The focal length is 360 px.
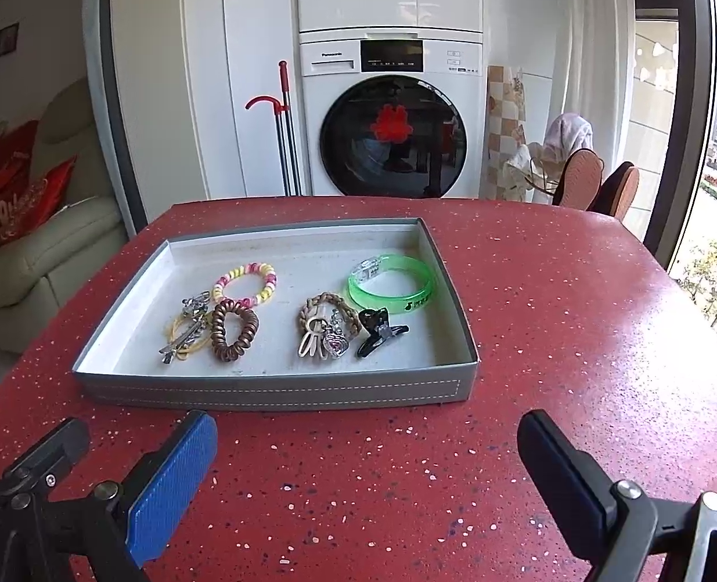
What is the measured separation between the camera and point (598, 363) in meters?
0.232

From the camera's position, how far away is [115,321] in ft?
0.870

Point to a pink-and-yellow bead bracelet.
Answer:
(245, 285)

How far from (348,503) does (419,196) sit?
117.5 centimetres

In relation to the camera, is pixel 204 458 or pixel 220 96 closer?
pixel 204 458

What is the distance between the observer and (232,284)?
33.4cm

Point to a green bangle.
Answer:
(392, 283)

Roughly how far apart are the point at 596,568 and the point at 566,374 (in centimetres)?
21.7

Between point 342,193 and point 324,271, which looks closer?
point 324,271

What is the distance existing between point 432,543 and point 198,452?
127 millimetres

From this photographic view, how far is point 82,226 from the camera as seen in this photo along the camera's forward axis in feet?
2.785

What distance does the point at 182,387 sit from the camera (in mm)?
202

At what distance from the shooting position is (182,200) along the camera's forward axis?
3.245ft

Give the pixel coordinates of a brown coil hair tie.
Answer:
(234, 329)

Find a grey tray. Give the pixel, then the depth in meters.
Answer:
(271, 389), 0.203 meters

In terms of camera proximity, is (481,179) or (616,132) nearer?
(616,132)

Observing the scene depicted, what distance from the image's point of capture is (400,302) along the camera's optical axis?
0.280 metres

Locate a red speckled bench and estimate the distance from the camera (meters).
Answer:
(550, 322), 0.275 meters

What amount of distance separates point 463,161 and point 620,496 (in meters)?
1.228

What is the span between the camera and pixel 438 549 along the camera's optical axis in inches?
5.52

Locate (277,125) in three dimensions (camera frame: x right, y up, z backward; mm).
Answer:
(-232, 478, -934)

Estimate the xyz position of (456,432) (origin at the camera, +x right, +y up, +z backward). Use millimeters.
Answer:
(60, -86, -199)
